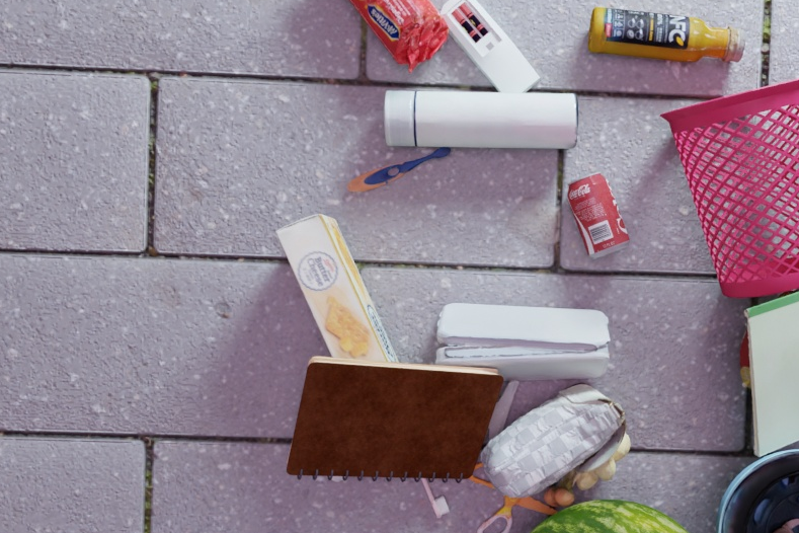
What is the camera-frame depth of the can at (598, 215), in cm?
113.1
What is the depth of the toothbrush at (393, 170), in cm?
113.9
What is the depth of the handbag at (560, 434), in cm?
110.6
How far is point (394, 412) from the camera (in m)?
1.06
